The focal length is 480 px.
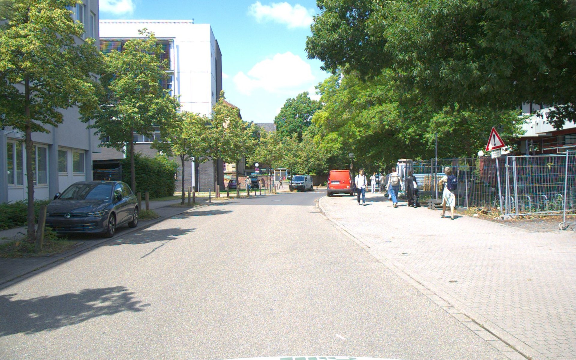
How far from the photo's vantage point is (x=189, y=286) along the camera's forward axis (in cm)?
684

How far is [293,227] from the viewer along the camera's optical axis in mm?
14807

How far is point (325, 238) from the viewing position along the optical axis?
1204 cm

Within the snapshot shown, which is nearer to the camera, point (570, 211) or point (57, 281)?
point (57, 281)

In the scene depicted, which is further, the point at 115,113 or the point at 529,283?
the point at 115,113

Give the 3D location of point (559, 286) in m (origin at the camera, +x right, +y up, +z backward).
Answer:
(3.60, -1.40, -6.52)

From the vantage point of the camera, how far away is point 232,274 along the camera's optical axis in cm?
762

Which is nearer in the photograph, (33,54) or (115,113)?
(33,54)

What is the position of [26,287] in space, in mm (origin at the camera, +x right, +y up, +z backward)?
(-3950, -1566, -7191)

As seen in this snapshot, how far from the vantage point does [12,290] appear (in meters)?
6.98

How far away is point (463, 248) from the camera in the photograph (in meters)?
10.1

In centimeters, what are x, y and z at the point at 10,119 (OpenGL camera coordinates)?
(-692, 135, -1185)

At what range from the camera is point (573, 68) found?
18.9 m

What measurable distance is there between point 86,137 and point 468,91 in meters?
20.5

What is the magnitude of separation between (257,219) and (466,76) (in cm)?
870

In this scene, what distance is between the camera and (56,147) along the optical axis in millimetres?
23305

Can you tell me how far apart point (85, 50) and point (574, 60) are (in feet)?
56.4

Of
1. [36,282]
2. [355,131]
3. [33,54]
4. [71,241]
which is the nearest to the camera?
[36,282]

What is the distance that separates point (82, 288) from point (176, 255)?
2813 millimetres

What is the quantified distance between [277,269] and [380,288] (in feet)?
6.44

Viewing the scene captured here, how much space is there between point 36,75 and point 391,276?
7.90m

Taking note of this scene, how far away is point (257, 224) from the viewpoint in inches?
620

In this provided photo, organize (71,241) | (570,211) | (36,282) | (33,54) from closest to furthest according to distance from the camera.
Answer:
(36,282) → (33,54) → (71,241) → (570,211)
